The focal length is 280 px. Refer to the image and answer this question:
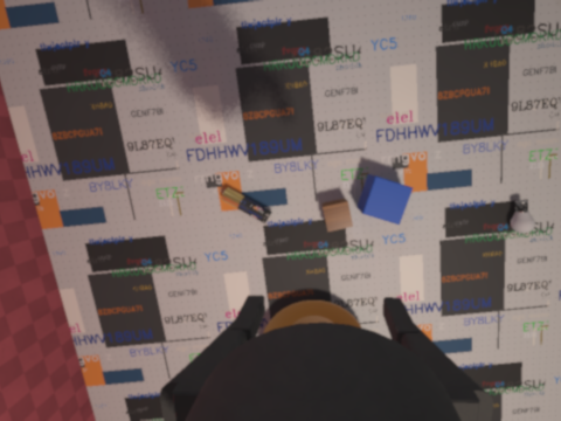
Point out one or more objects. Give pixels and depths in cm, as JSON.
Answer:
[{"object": "battery", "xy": [246, 205], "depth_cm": 37.0}, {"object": "bulb", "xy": [523, 218], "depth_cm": 32.8}, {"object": "block", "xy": [337, 214], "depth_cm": 34.4}]

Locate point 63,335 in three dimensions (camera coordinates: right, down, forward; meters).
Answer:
(-0.392, 0.229, 0.571)

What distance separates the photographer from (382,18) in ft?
1.08

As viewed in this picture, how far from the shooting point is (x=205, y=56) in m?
0.36

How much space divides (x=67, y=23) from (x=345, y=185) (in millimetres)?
389

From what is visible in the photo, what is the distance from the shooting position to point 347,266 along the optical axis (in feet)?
1.27

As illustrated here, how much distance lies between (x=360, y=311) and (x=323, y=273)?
0.08m

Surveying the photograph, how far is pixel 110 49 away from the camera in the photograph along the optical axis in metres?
0.37

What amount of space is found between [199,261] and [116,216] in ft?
0.41

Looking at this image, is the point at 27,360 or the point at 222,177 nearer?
the point at 222,177

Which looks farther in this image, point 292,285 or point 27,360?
point 27,360

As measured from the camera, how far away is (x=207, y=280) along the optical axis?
1.359ft

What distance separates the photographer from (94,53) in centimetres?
37.6

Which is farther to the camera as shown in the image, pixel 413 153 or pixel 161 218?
pixel 161 218

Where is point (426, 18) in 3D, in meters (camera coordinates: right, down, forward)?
(0.175, -0.230, 0.322)

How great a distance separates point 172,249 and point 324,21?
0.35 metres

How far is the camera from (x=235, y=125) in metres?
0.37

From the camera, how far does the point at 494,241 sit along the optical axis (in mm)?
358
